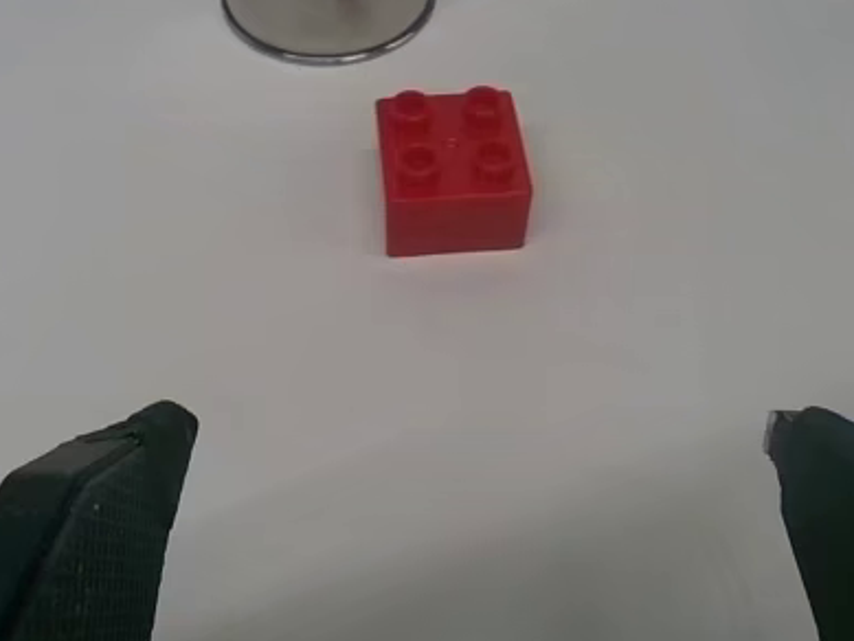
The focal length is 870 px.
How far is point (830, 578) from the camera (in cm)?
8.6
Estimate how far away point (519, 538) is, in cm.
15.4
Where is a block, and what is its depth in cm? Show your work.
Pixel: (457, 183)
Edges: (450, 94), (461, 252)
Size in pixels = sqrt((461 - 450)^2 + (252 - 94)^2) = 158 px
True size: about 3.5 cm
Distance = focal length * true size / size in pixels = 870 * 3.5 / 158 = 19.3 cm
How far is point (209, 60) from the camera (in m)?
0.229
